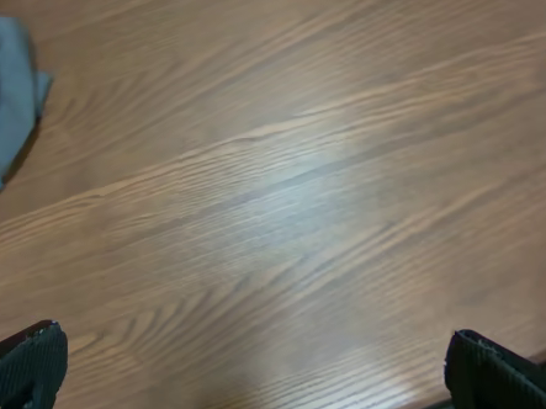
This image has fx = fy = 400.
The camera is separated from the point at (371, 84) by 502 millimetres.
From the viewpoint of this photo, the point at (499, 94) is 504 millimetres away.
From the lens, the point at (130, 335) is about 455 millimetres away.
